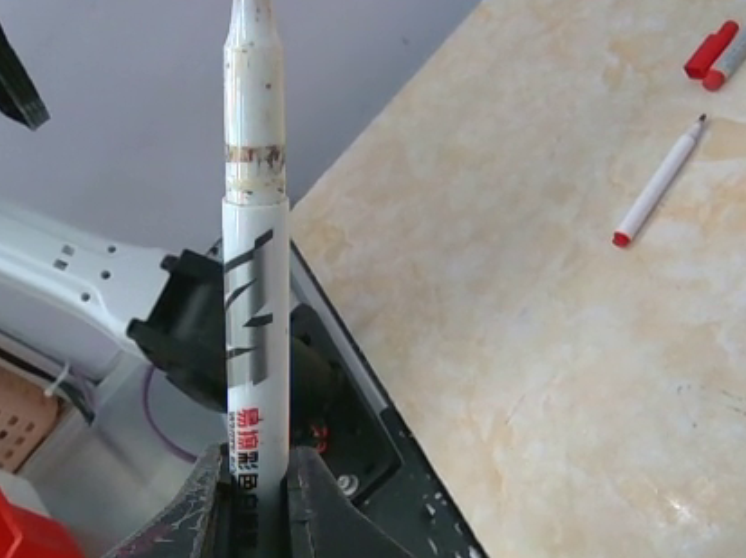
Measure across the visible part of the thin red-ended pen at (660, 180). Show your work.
Actual span ≈ 9.1 cm
Endpoints: (617, 246), (705, 114)
Span in the image = √((705 − 617)² + (246 − 114)²) = 159 px
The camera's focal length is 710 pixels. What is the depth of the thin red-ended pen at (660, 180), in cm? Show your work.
Depth = focal length × actual span / span in the image = 710 × 9.1 / 159 = 40.6 cm
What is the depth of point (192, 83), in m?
0.667
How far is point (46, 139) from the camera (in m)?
0.659
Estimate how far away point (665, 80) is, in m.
0.433
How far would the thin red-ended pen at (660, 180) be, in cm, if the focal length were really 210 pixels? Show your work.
Depth = focal length × actual span / span in the image = 210 × 9.1 / 159 = 12.0 cm
